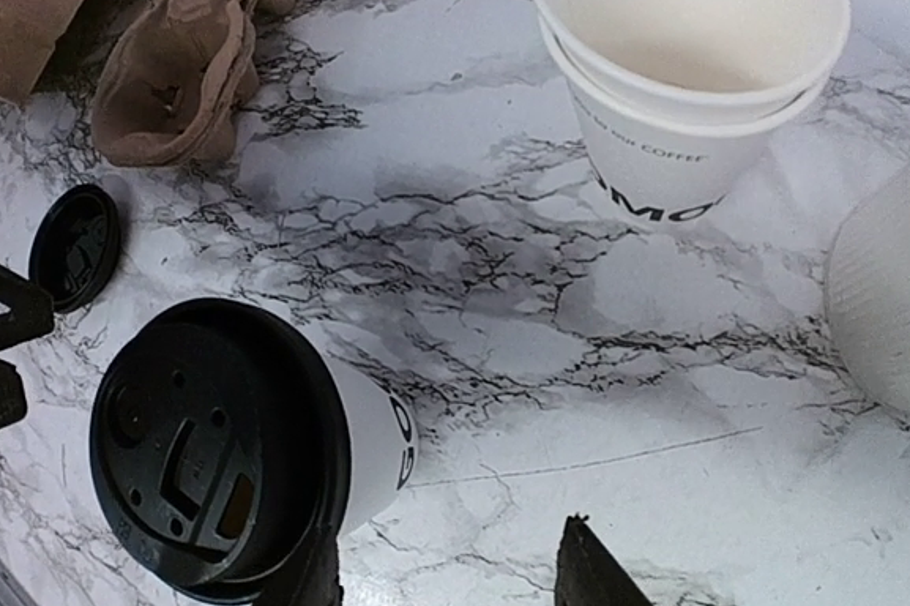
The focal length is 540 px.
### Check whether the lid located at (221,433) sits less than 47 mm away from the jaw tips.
no

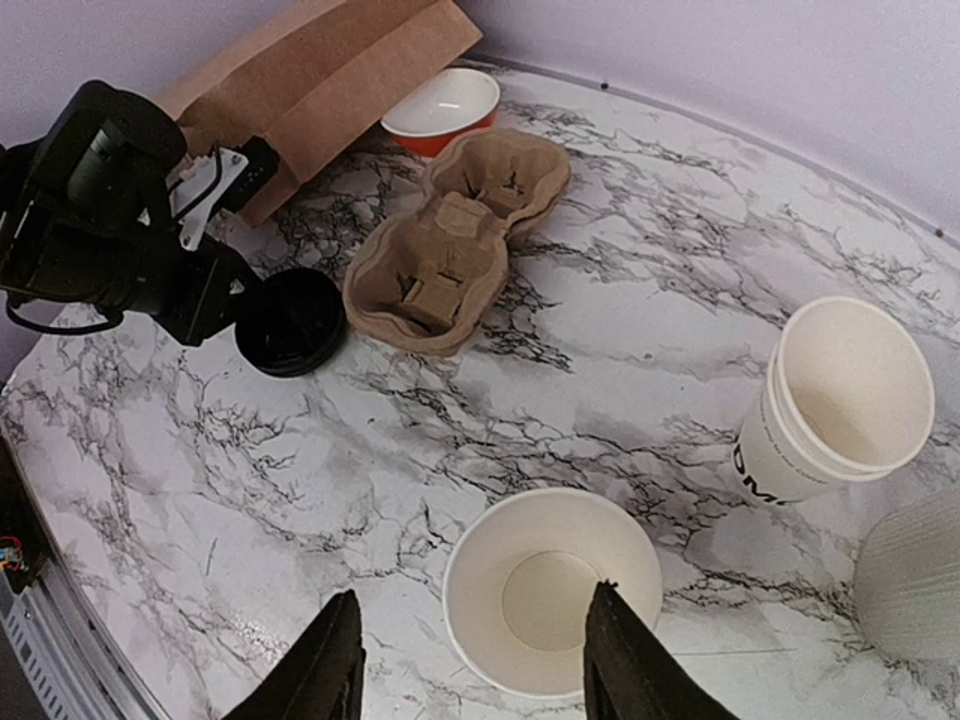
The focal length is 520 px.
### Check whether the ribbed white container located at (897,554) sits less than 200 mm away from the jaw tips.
no

